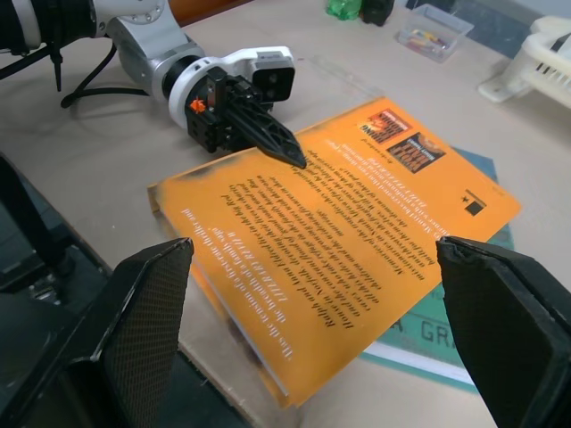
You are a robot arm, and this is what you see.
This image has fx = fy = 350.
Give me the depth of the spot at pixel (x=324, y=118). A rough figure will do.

~41 cm

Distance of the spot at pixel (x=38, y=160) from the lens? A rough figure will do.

~30 cm

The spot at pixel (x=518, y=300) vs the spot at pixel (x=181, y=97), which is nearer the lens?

the spot at pixel (x=518, y=300)

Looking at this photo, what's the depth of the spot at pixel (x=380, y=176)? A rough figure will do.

~28 cm

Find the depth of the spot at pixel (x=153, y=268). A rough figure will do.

~8 cm

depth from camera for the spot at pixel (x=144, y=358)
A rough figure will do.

~7 cm

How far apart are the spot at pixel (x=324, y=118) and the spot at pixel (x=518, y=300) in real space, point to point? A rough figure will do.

~37 cm

